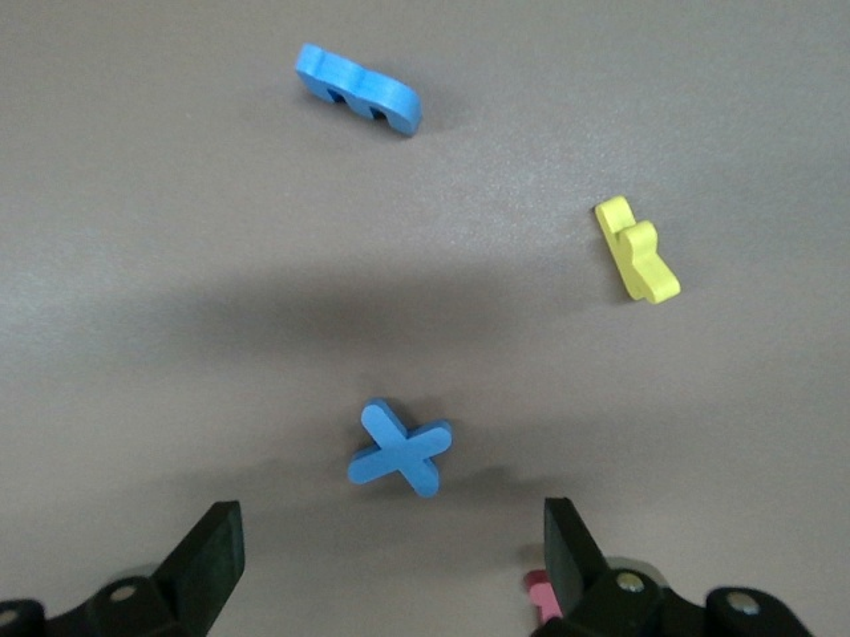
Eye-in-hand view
- Sliding a ruler held flat across the picture from its top edge downward, which of the yellow letter at (636, 251) or the pink letter at (539, 593) does the ruler reach first? Answer in JSON.
- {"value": "the yellow letter"}
- Would swinging the camera left bring the yellow letter at (636, 251) closer to the middle of the image? Answer in JSON.
- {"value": "no"}
